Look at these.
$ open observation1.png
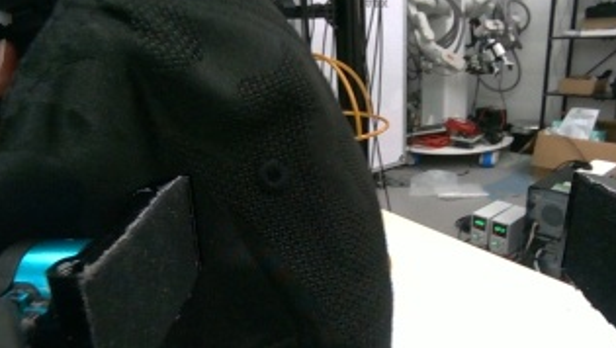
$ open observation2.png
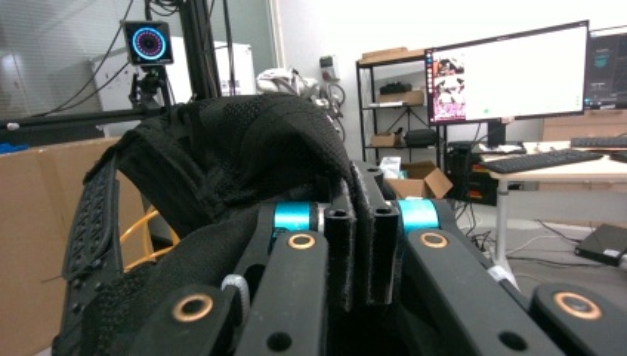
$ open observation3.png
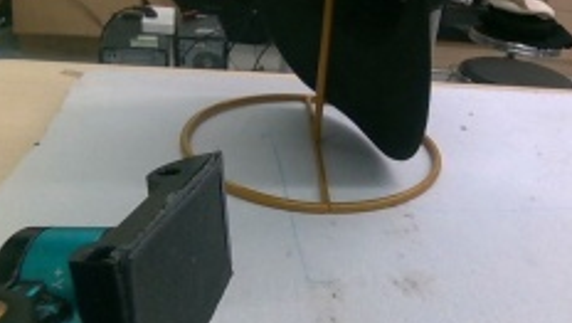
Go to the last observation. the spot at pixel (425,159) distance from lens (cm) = 33
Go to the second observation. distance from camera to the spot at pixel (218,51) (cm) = 139
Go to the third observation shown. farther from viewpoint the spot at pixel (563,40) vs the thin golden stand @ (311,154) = spot at pixel (563,40)
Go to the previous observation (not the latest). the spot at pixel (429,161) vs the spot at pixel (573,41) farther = spot at pixel (429,161)
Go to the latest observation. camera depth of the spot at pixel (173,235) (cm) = 8
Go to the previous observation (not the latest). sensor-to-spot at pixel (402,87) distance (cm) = 288
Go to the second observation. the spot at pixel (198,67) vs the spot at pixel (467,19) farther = spot at pixel (467,19)
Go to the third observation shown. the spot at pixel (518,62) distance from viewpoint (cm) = 144
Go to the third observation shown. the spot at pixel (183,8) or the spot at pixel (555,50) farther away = spot at pixel (183,8)
